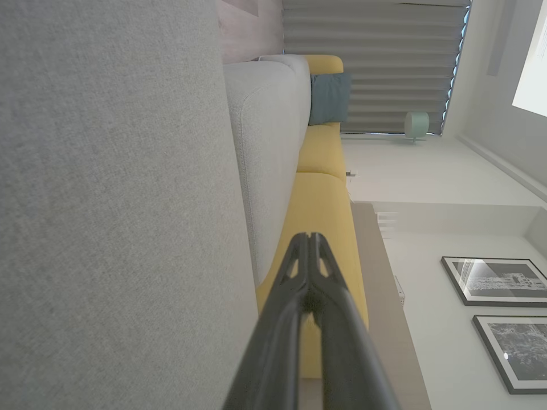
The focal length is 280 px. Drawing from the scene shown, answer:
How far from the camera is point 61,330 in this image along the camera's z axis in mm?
148

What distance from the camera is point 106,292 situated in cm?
17.5

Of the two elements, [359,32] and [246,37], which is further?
[359,32]

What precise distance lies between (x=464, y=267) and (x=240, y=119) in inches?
71.57

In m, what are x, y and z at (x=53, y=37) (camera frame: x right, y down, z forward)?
(-0.105, -0.080, 0.142)

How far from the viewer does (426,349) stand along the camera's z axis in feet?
4.06

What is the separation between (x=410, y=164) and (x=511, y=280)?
1.44m

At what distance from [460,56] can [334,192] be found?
2987mm

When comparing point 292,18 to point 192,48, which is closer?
point 192,48

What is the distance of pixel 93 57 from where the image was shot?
16.5cm

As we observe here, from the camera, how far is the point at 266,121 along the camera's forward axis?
2.382 ft

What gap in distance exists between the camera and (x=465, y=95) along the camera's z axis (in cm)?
325.8

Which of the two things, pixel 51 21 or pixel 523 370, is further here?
pixel 523 370

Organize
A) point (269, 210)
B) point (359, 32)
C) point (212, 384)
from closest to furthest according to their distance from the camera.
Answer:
point (212, 384), point (269, 210), point (359, 32)

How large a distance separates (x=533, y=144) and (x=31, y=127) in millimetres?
3239

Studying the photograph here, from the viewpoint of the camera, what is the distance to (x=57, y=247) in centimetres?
14.6

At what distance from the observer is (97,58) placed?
16.8 centimetres

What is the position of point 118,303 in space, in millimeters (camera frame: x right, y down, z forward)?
(-98, 63, 183)

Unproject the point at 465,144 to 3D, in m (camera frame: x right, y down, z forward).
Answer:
(2.384, -0.759, 3.224)

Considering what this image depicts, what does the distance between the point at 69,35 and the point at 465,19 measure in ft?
13.60

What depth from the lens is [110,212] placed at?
0.18 meters

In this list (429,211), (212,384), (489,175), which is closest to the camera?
(212,384)

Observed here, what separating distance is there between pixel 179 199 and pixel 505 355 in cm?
162.6
